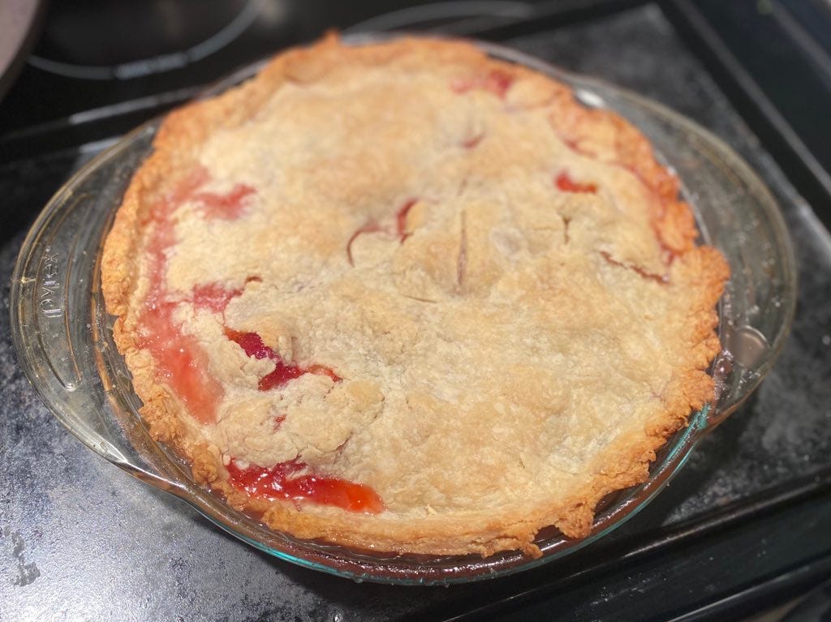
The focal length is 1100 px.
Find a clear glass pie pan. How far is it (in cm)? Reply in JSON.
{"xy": [127, 443], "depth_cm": 38.8}
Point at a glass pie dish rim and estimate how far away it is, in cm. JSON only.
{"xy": [330, 551], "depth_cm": 37.2}
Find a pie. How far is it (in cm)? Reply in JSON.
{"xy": [411, 300], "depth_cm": 41.6}
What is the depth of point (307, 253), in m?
0.423
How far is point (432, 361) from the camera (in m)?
0.404
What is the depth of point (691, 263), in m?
0.437
